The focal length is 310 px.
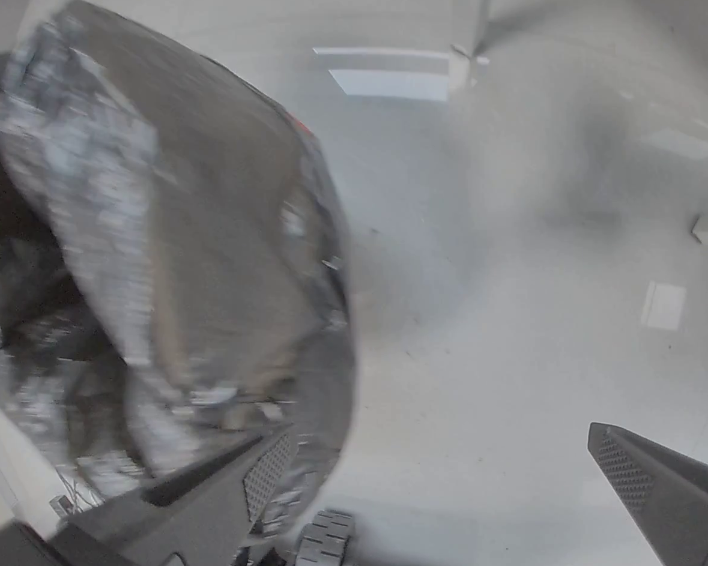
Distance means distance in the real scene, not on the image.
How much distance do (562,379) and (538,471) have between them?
146mm

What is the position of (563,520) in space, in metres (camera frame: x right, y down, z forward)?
(0.293, 0.376, 0.332)

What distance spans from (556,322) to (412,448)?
0.233m

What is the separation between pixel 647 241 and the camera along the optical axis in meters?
0.233

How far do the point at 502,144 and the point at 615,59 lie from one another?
0.557 ft

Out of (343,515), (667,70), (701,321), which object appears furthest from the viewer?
(343,515)

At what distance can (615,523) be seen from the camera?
0.311 meters

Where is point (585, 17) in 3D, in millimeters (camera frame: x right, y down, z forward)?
(225, -289, 201)

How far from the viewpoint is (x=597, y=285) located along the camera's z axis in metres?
0.260

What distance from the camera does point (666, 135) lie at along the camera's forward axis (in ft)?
0.662

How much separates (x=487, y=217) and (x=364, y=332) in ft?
0.586

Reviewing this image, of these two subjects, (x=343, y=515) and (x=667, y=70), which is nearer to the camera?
(x=667, y=70)

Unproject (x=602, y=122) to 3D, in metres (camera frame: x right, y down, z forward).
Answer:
(0.241, -0.167, 0.225)

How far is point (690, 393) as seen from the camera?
24.4 cm

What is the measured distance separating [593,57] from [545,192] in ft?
0.536

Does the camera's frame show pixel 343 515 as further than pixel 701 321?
Yes

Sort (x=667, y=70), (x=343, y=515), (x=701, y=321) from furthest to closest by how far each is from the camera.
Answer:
(x=343, y=515), (x=701, y=321), (x=667, y=70)

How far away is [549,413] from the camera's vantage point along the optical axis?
0.303 m

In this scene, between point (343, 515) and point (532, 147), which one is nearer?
point (532, 147)

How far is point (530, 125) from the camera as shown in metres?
0.249

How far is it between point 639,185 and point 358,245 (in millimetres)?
309

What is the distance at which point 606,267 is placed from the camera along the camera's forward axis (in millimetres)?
254

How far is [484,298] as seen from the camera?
298mm
